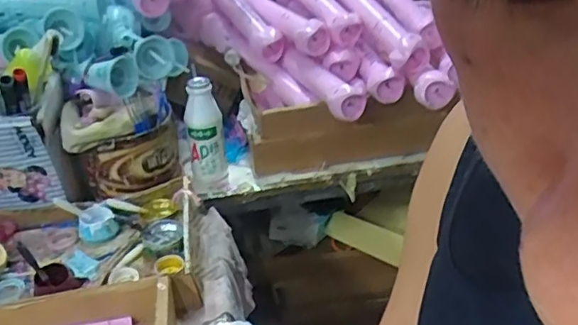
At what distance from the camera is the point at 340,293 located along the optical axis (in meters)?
1.00

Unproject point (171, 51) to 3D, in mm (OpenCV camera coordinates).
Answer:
(-147, -139, 706)

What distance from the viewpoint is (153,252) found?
0.66 metres

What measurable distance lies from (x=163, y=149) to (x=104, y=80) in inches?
4.48

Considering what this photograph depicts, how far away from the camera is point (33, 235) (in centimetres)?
70.8

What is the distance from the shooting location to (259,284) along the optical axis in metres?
0.98

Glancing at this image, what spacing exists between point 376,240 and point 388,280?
0.249 ft

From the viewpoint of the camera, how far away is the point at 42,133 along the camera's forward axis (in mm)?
641

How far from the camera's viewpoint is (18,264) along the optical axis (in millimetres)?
655

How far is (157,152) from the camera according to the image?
0.73 meters

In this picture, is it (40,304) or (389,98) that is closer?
(40,304)

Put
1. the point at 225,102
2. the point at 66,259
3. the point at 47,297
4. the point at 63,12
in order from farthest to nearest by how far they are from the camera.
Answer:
1. the point at 225,102
2. the point at 63,12
3. the point at 66,259
4. the point at 47,297

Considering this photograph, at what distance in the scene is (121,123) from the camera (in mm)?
693

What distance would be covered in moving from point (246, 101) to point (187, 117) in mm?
119

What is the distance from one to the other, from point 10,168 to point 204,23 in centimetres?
42.1

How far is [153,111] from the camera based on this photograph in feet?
2.40

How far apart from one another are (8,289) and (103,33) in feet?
1.23

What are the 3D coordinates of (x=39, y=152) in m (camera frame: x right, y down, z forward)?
(-0.291, -0.011, 0.658)

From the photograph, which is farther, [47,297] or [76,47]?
[76,47]

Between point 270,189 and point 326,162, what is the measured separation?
90mm

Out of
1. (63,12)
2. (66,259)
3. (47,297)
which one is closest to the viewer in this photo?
(47,297)

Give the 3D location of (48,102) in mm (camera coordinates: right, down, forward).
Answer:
(-283, -71, 663)
